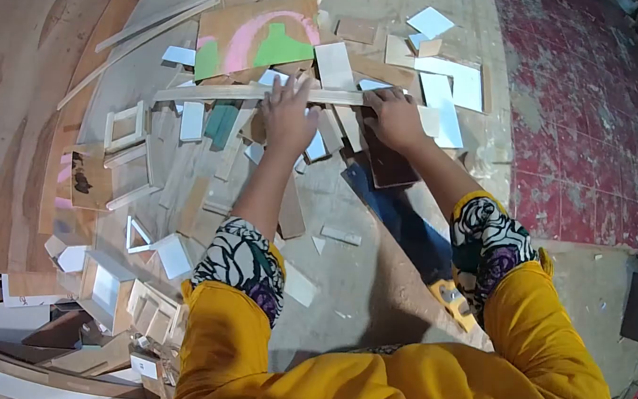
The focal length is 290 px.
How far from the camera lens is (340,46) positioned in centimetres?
56.5

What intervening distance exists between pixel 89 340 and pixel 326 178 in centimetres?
149.3

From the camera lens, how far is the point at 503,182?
541 mm

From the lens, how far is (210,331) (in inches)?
10.25

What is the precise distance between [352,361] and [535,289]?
9.29 inches

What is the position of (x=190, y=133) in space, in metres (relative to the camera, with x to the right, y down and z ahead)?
(-0.270, -0.143, 0.563)

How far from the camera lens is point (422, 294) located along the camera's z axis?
52.4 centimetres

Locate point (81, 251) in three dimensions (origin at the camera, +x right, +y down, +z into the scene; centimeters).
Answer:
(-60.5, 12.5, 55.0)

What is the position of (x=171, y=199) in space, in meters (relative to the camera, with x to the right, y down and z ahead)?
(-0.321, -0.003, 0.577)

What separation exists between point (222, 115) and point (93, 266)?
1.601ft

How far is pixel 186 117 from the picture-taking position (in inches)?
22.23

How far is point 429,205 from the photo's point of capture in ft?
1.775

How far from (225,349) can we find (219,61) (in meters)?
0.594

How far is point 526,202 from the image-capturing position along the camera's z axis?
3.630ft

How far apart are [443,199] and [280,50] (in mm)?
473

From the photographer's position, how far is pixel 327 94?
527 millimetres

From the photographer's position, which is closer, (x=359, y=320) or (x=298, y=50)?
(x=359, y=320)

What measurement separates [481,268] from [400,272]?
0.247m

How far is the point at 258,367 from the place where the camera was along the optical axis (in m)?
0.265
